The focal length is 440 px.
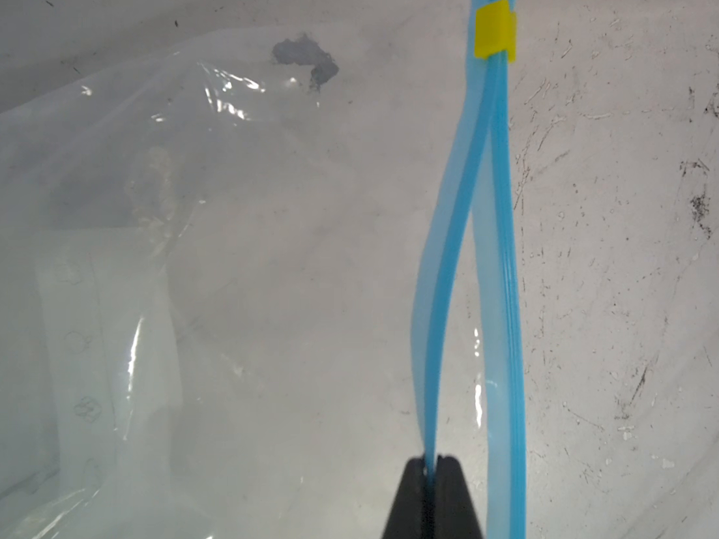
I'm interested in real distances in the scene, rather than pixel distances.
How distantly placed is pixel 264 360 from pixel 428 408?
14.9 centimetres

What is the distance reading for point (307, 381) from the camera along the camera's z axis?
0.23 m

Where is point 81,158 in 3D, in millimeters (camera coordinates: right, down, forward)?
(-121, -48, 219)

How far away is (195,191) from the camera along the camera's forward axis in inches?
8.79

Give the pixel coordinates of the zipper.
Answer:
[497,256]

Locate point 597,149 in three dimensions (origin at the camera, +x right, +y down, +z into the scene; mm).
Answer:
(143, -67, 239)

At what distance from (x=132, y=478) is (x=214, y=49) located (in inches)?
7.49

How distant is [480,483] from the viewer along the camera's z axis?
24.5 cm

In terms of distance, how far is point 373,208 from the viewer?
0.756ft

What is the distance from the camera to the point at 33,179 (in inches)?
8.60

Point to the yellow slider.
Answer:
[493, 28]

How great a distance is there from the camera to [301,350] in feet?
0.76

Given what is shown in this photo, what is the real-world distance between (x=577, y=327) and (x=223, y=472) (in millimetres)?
200

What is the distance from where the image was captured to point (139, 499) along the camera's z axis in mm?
230

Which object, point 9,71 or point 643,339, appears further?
point 643,339

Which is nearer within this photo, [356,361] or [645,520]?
[356,361]

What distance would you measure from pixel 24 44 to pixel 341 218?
15.3cm

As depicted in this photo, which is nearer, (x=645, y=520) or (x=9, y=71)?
(x=9, y=71)

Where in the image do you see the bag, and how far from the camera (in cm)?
(91, 324), 22.4 cm

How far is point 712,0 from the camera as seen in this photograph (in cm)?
24.0
